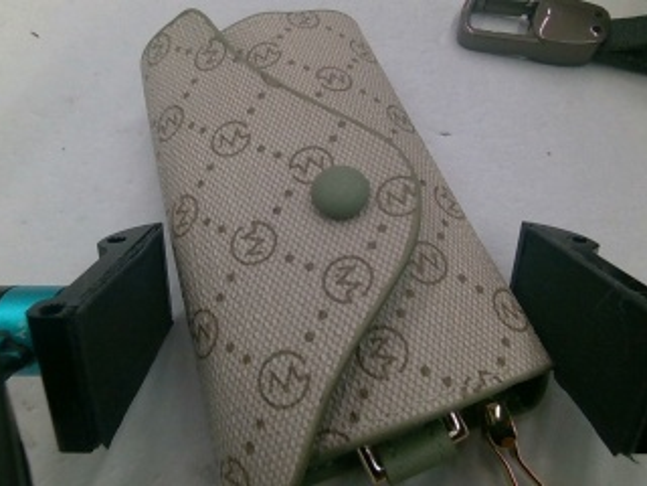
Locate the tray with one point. The camera can't see the tray from here.
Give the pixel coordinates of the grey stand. I can't see the grey stand here.
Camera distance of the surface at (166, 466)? 8.2 cm
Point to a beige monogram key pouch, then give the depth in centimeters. (306, 244), 7.4 cm
